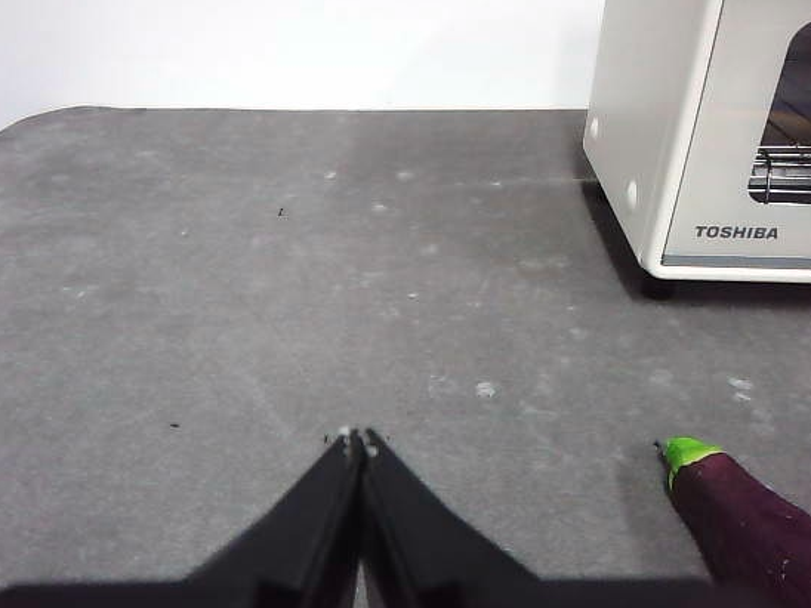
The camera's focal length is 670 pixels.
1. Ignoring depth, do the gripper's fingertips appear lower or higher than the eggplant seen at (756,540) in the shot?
higher
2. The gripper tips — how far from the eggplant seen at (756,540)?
172 millimeters
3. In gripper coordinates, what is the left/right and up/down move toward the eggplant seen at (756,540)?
131 millimeters right / 78 millimeters down
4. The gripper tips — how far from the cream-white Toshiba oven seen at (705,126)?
287 millimeters
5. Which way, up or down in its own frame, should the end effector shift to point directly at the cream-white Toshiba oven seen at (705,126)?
up
